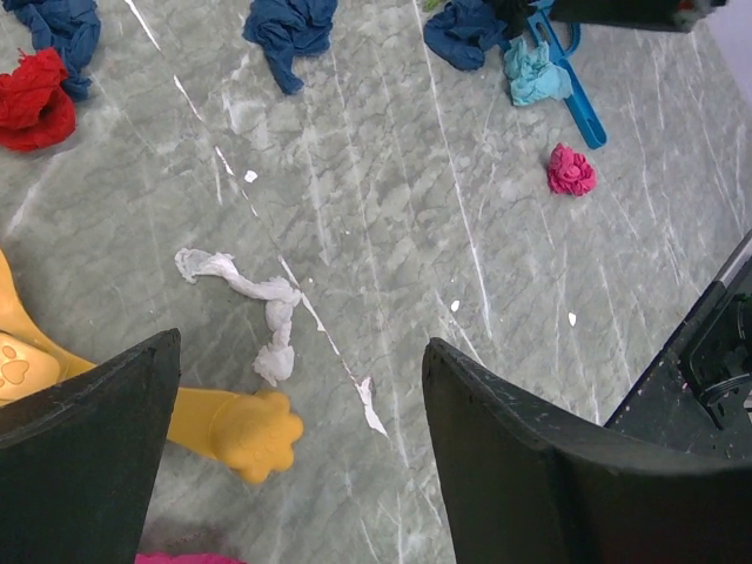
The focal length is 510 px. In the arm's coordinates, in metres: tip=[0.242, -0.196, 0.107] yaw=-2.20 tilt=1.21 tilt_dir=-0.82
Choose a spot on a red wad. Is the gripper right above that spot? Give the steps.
Red wad: at (13, 100)
Going straight down, the gripper lands at: (211, 373)
Gap right in the picture ≈ -0.091 m
Gap up in the picture ≈ 0.093 m
Picture right, in the arm's axes = (cos(yaw), sin(yaw)) = (cos(-2.20), sin(-2.20)) = (-0.589, -0.808)
Picture up, in the arm's axes = (-sin(yaw), cos(yaw)) = (0.808, -0.589)
Move = gap right × picture right + gap up × picture up = -0.091 × (-0.589, -0.808) + 0.093 × (0.808, -0.589) = (0.129, 0.019) m
New position = tip + move = (0.242, -0.196) + (0.129, 0.019) = (0.371, -0.177) m
Length of the move = √(0.129² + 0.019²) = 0.130 m
Lined up (within 0.02 m)? 0.130 ≥ 0.02, so no
